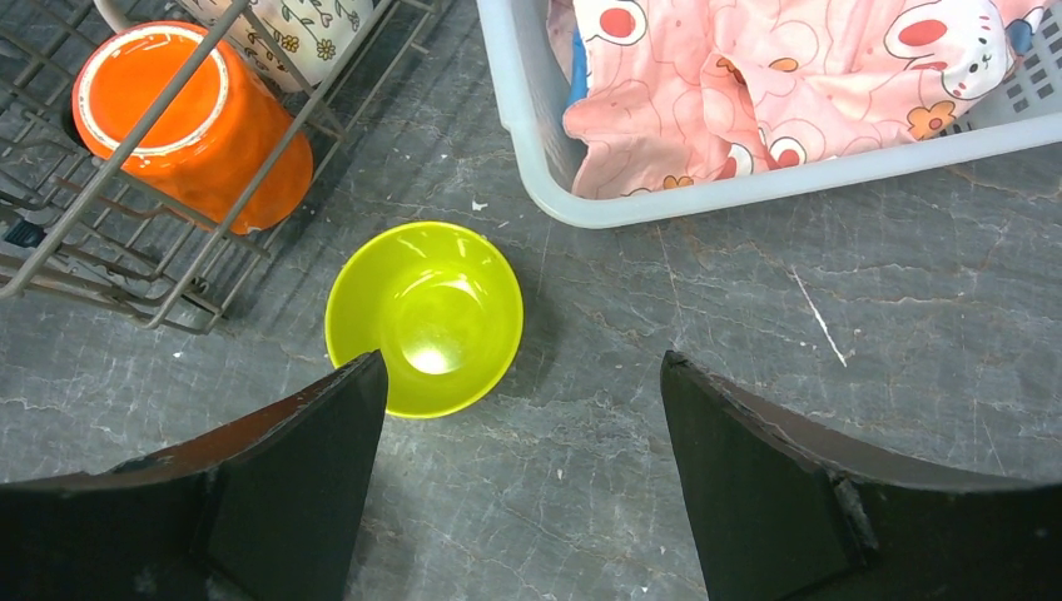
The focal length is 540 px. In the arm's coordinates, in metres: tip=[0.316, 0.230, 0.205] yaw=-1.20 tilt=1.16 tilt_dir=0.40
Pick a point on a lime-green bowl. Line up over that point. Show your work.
Lime-green bowl: pixel (423, 316)
Where the gripper would land: (548, 411)
Offset right in the image ≈ -0.079 m
Offset up in the image ≈ 0.060 m
Image right, in the arm's axes = (cos(yaw), sin(yaw)) = (cos(-1.20), sin(-1.20)) = (0.362, -0.932)
Image up, in the arm's axes = (-sin(yaw), cos(yaw)) = (0.932, 0.362)
Move = offset right × image right + offset up × image up = -0.079 × (0.362, -0.932) + 0.060 × (0.932, 0.362) = (0.027, 0.095) m
Target = tip + move = (0.316, 0.230) + (0.027, 0.095) = (0.343, 0.325) m
Distance to move = √(0.027² + 0.095²) = 0.099 m
Lined up before moving (within 0.02 m)? 0.099 ≥ 0.02, so no
